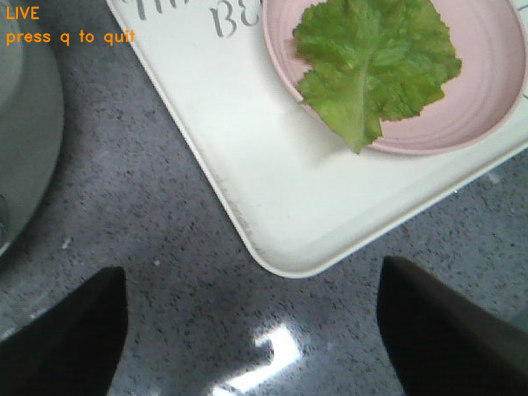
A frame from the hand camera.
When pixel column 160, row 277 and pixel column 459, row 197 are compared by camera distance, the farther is pixel column 459, row 197.
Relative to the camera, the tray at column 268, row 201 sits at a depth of 0.279 metres.
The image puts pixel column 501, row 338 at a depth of 0.081 metres.
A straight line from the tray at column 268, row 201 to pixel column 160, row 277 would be 0.083 metres long.
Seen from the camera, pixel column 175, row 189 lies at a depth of 0.272 metres.
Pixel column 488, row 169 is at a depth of 0.298 metres.
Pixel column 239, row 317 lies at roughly 0.260 metres from the camera.
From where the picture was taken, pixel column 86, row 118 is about 0.274 metres away.
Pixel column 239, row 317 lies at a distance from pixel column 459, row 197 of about 0.173 metres.
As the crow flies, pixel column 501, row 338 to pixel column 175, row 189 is 0.218 metres.
